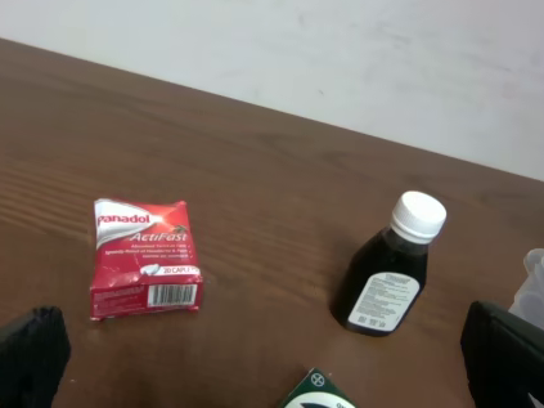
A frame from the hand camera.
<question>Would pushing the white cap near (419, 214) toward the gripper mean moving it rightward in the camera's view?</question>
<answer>No</answer>
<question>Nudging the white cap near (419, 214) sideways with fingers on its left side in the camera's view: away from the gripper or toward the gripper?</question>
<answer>Away from the gripper</answer>
